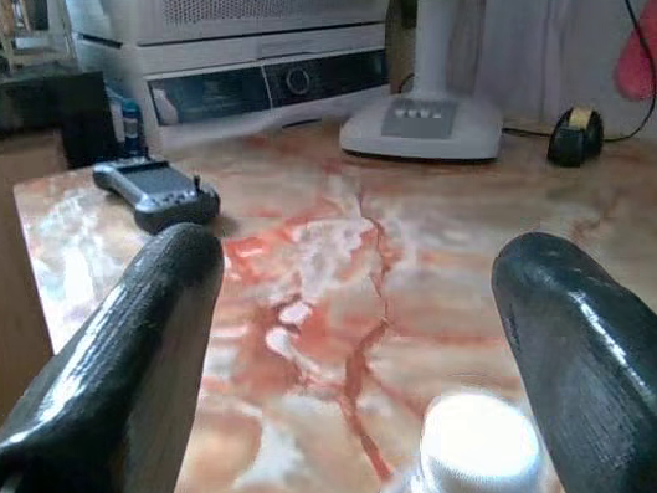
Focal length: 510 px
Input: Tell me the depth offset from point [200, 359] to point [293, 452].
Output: Roughly 0.192 meters.
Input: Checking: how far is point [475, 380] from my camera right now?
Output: Roughly 0.331 meters.
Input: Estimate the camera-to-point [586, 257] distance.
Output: Roughly 0.089 meters.
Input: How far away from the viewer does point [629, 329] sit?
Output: Roughly 0.068 meters.
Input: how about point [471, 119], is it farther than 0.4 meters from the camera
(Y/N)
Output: Y.
